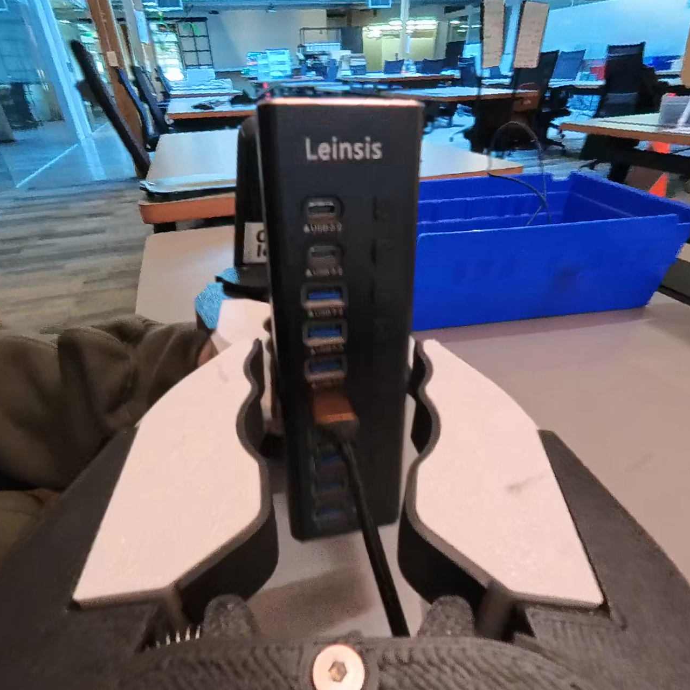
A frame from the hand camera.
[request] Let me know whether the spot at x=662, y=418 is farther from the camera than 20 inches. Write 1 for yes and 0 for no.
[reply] 0
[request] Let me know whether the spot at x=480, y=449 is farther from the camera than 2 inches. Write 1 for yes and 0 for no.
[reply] 1
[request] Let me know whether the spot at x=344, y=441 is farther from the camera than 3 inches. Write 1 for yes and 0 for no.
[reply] 1
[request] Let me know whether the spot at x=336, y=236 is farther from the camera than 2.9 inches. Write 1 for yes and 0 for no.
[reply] 1
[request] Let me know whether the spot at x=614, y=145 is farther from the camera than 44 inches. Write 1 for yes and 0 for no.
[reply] 1
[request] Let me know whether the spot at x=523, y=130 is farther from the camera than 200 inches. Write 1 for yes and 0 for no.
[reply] 0
